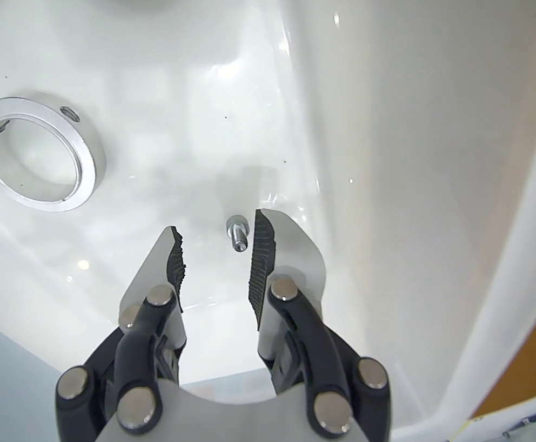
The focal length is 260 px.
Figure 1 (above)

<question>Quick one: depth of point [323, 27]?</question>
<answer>9.9 centimetres</answer>
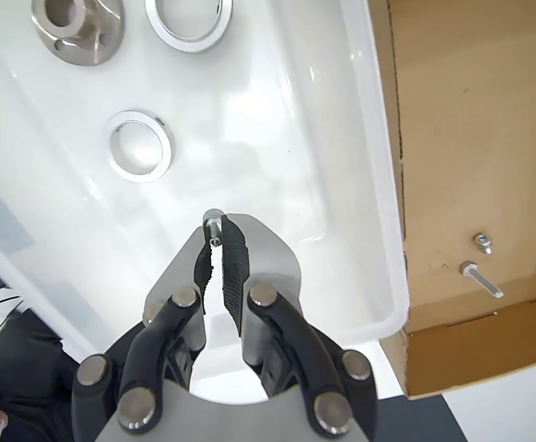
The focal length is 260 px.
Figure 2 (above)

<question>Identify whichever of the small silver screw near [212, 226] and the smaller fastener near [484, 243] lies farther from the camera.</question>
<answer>the smaller fastener</answer>
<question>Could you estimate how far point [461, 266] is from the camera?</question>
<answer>25.8 centimetres</answer>
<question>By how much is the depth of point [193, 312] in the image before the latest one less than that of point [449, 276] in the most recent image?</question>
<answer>8.1 centimetres</answer>
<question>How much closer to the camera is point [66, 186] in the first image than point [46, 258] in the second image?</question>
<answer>10.7 centimetres</answer>
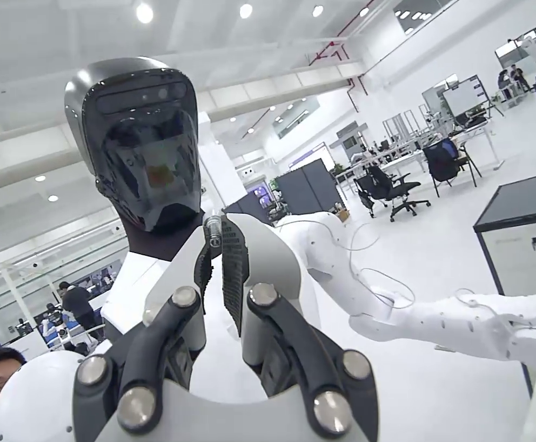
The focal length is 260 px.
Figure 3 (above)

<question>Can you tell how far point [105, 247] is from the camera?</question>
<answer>565.2 centimetres</answer>
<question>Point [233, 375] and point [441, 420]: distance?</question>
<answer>133.5 centimetres</answer>
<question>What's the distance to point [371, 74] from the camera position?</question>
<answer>718.8 centimetres</answer>
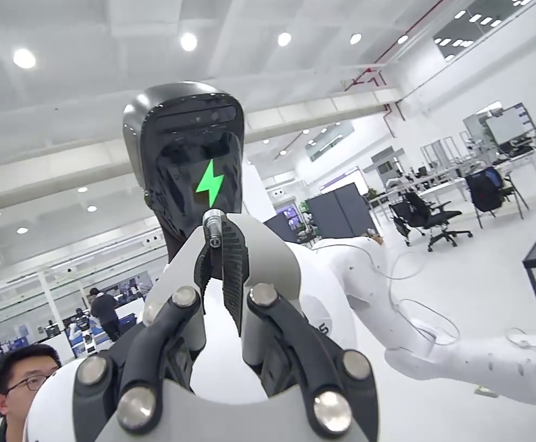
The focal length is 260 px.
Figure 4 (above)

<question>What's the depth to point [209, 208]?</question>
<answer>37.3 centimetres</answer>
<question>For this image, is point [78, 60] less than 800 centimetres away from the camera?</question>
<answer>yes</answer>
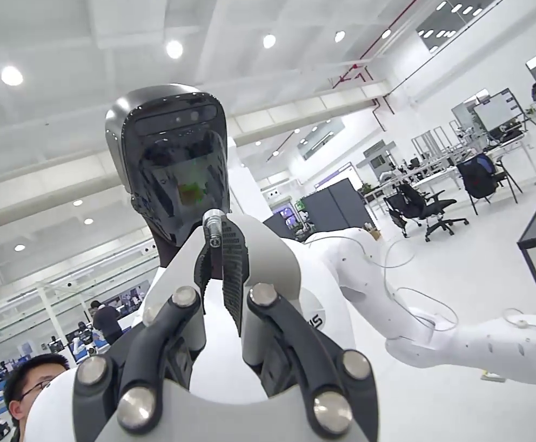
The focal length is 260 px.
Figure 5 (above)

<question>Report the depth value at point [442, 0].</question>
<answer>573.3 centimetres</answer>
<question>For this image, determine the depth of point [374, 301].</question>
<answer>50.8 centimetres</answer>
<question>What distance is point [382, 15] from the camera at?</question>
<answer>574.4 centimetres</answer>
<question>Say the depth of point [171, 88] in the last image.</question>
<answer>32.8 centimetres</answer>
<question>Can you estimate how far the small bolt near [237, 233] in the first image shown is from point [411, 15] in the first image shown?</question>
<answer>11.0 centimetres</answer>
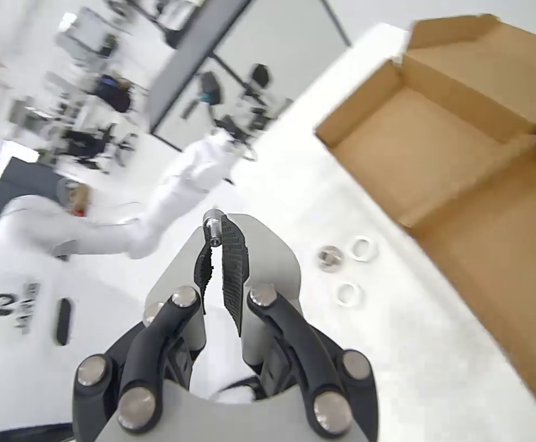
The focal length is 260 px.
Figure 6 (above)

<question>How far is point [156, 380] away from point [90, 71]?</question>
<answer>600.2 centimetres</answer>
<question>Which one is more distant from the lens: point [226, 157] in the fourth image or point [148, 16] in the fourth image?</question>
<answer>point [148, 16] in the fourth image</answer>
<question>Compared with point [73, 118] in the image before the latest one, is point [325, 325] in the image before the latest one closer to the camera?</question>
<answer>yes</answer>
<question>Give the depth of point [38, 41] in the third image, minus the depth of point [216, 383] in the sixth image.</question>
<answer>241.4 centimetres</answer>
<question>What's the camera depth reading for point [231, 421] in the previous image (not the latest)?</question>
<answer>5.3 centimetres</answer>
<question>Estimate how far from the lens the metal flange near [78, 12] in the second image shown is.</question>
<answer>12.7 centimetres</answer>
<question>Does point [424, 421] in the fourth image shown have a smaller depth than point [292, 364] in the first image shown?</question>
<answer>no</answer>
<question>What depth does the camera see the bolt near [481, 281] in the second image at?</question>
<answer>24.5 centimetres</answer>
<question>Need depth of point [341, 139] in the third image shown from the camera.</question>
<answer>706.6 centimetres</answer>
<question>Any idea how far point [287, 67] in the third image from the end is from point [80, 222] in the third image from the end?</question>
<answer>587.6 centimetres</answer>
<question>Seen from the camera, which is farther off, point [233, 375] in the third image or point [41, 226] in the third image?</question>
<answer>point [41, 226] in the third image</answer>
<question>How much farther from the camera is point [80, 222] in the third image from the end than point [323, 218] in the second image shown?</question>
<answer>546.7 centimetres</answer>
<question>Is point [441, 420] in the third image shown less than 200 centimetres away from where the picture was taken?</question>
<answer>yes</answer>
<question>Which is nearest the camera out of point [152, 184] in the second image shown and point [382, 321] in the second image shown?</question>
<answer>point [382, 321] in the second image shown</answer>
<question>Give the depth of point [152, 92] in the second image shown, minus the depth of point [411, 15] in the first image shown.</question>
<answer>8.4 centimetres</answer>
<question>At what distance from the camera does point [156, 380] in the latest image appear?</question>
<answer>5.7 centimetres</answer>
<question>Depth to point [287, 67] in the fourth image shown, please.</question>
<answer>545.2 centimetres</answer>
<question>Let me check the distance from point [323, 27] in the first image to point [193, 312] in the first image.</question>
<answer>18.0 centimetres</answer>
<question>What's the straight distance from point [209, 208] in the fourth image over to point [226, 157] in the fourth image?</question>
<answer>7.5 centimetres</answer>
